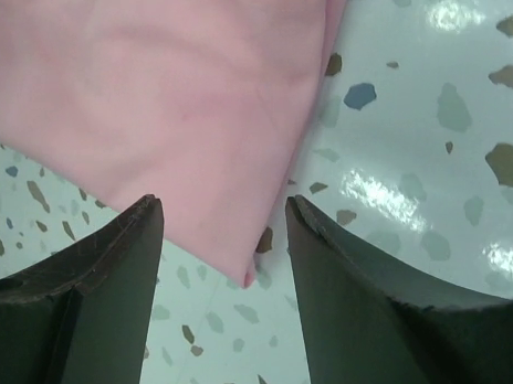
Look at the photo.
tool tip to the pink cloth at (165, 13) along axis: 12.8 cm.
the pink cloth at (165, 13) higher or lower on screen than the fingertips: Higher.
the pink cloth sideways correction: Left 3.2 cm.
